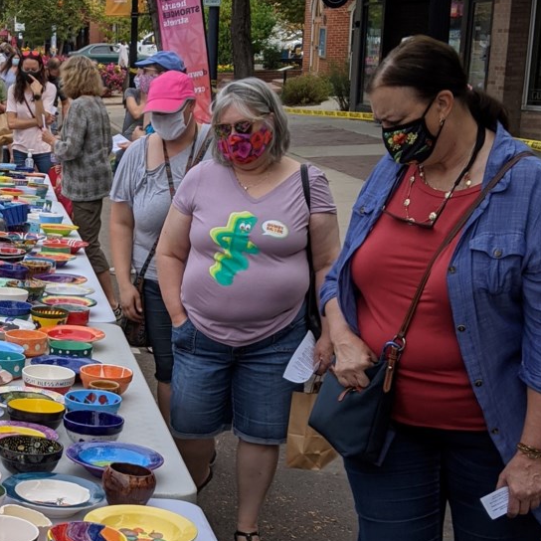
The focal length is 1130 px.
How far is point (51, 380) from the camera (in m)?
4.062
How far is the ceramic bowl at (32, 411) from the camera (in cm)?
367.6
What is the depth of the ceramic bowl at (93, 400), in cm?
396.1
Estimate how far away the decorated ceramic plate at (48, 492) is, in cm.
309.4
